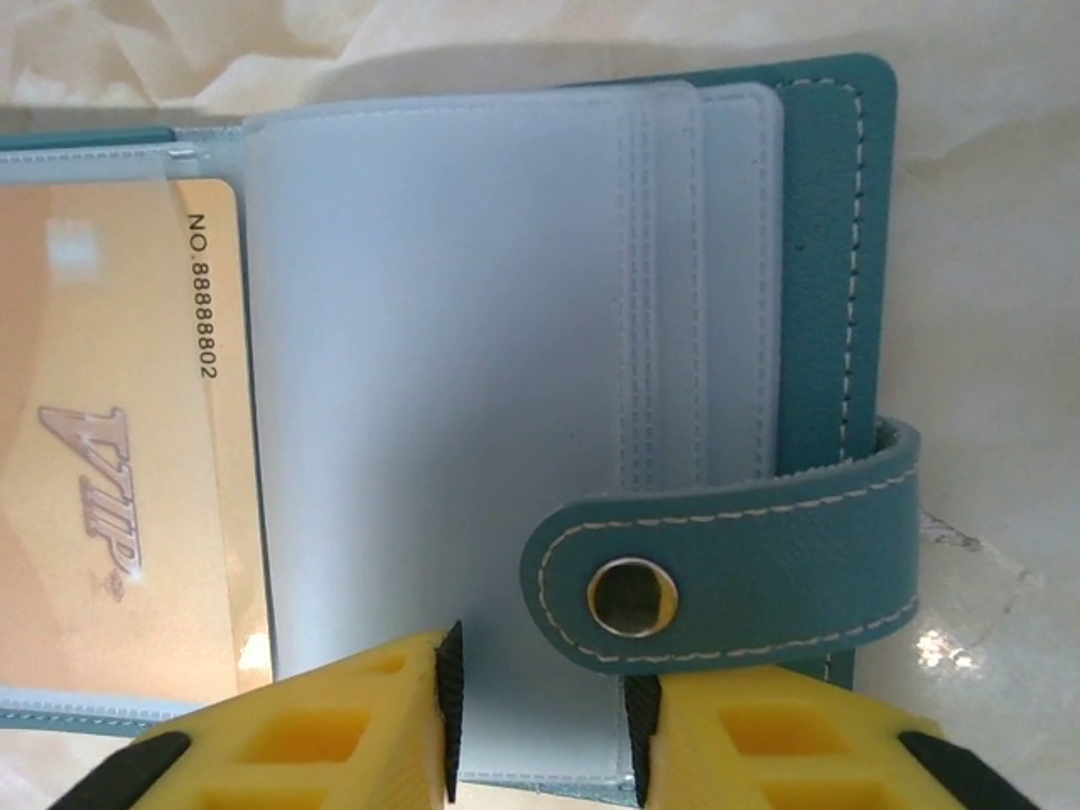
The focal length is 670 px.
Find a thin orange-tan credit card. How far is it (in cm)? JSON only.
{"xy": [132, 594], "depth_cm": 11.0}
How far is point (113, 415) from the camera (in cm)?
10.5
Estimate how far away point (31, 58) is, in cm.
11.2
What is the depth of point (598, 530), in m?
0.069
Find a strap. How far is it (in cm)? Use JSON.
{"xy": [793, 566], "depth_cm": 6.8}
